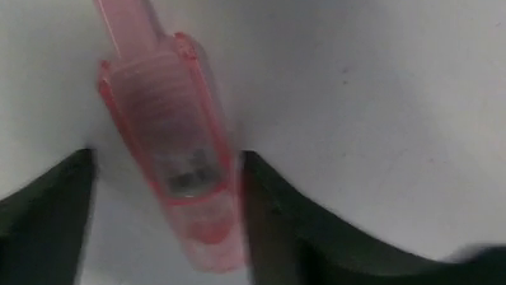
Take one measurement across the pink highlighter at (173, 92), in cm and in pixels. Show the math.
Actual size ≈ 2.8 cm
Edge pixels: (116, 121), (208, 75)
Apparent size = √((208 − 116)² + (121 − 75)²) = 103 px
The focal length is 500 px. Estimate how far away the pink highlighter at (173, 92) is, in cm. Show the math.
Distance from the camera = focal length × actual size ÷ apparent size = 500 × 2.8 ÷ 103 = 13.6 cm
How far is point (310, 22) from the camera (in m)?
0.130
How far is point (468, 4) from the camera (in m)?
0.131
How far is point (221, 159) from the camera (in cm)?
14.0
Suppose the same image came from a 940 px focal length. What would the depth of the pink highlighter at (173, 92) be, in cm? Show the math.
Distance from the camera = focal length × actual size ÷ apparent size = 940 × 2.8 ÷ 103 = 25.6 cm
